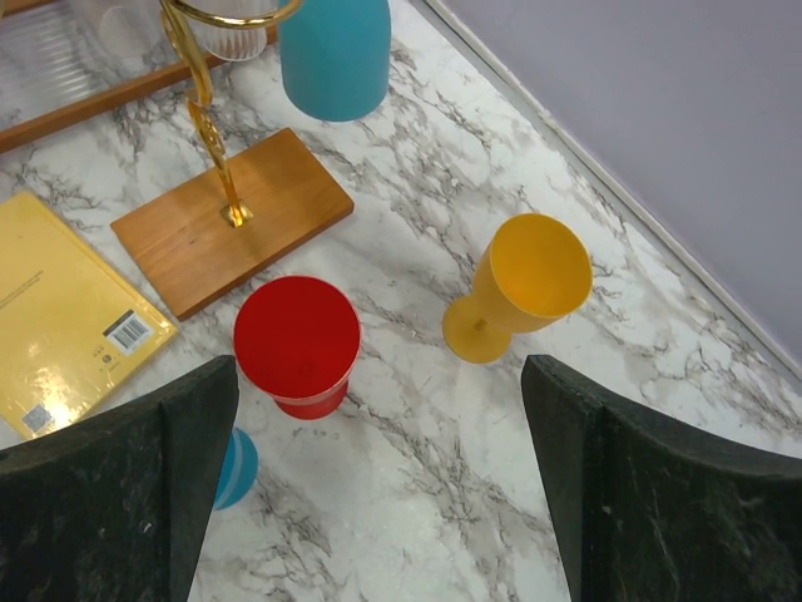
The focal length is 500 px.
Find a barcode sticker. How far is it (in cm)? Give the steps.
Position in the image: (129, 331)
Opposite edges: (118, 320), (140, 344)
Size in the image = sqrt((140 - 118)^2 + (344 - 320)^2) = 33 px
Actual size ≈ 3.1 cm
Distance from the camera = focal length * actual size / size in the image = 500 * 3.1 / 33 = 47.0 cm
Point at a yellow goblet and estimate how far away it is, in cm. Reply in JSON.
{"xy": [533, 279], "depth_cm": 41.9}
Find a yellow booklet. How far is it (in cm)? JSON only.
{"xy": [79, 329], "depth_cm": 44.4}
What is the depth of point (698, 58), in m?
0.47
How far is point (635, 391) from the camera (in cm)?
52.5
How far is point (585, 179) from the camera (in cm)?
61.4
